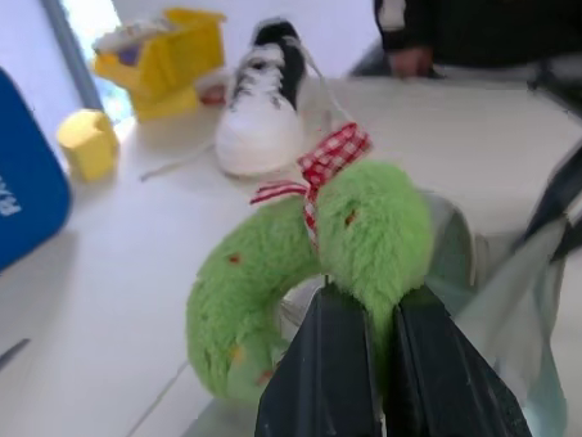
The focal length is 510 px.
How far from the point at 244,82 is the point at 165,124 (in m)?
0.180

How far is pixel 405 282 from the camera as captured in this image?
8.2cm

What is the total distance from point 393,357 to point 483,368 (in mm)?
13

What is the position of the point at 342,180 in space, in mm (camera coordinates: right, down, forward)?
(10, -7, 99)

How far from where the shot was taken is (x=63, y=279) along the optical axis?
474 millimetres

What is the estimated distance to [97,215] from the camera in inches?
21.92

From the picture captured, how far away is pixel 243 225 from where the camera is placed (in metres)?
0.124

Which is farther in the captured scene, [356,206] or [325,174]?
[325,174]

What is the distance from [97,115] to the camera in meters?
0.668

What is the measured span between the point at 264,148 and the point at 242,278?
43.8 cm

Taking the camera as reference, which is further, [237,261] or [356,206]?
[237,261]

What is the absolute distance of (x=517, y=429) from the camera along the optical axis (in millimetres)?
59

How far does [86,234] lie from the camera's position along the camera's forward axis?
0.530 metres

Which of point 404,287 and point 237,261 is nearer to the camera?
point 404,287

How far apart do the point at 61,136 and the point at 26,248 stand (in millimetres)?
174

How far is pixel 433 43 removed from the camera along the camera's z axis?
31.09 inches

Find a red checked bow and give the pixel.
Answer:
[335,154]

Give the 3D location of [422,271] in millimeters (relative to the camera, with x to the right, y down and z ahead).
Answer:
(23, 9, 88)
